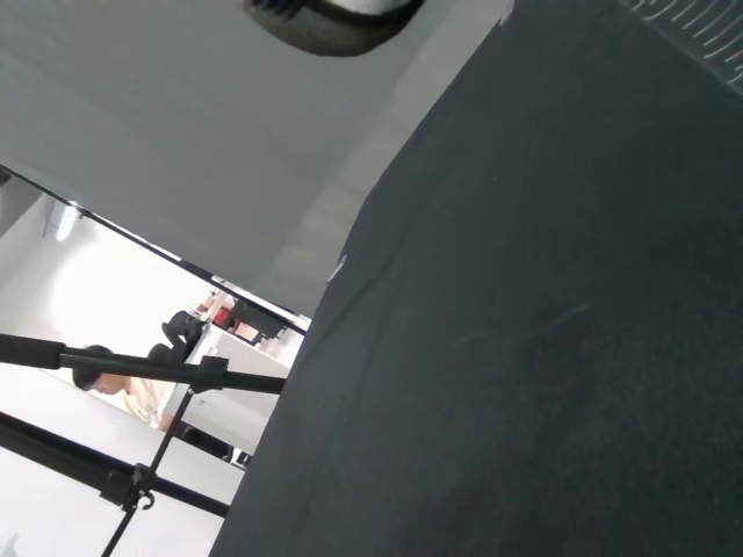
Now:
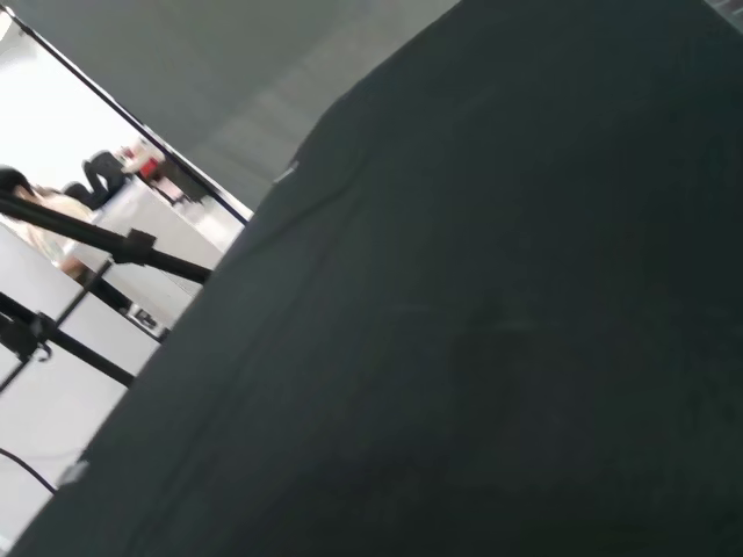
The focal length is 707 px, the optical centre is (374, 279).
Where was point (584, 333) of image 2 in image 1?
[635, 295]
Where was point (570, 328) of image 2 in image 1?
[621, 297]
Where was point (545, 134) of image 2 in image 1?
[557, 140]
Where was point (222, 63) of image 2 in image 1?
[264, 197]
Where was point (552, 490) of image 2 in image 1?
[638, 453]
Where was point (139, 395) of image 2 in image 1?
[238, 512]
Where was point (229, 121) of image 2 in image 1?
[282, 248]
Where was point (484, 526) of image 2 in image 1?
[579, 513]
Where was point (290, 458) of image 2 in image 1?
[382, 519]
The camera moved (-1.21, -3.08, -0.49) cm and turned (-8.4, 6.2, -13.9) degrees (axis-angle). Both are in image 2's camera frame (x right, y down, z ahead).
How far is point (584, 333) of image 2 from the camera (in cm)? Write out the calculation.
In image 1: (635, 295)
Lens distortion: small
Corrected for the turn = (635, 295) rotated by (8.4, -6.2, 13.9) degrees = (553, 244)
Disparity in y = 244 - 333 = -89 px
Pixels from centre = 244 - 279 = -35 px
Depth = (focal length * move down - pixels from centre * move ahead) / disparity = (707 * (-3.08) - (-35) * (-0.49)) / (-89) = (-2177.56 - 17.15) / (-89) = -2194.71 / (-89) = 24.7 cm
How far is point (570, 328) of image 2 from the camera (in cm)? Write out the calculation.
In image 1: (621, 297)
Lens distortion: small
Corrected for the turn = (621, 297) rotated by (8.4, -6.2, 13.9) degrees = (540, 243)
Disparity in y = 243 - 328 = -85 px
Pixels from centre = 243 - 279 = -36 px
Depth = (focal length * move down - pixels from centre * move ahead) / disparity = (707 * (-3.08) - (-36) * (-0.49)) / (-85) = (-2177.56 - 17.64) / (-85) = -2195.2 / (-85) = 25.8 cm
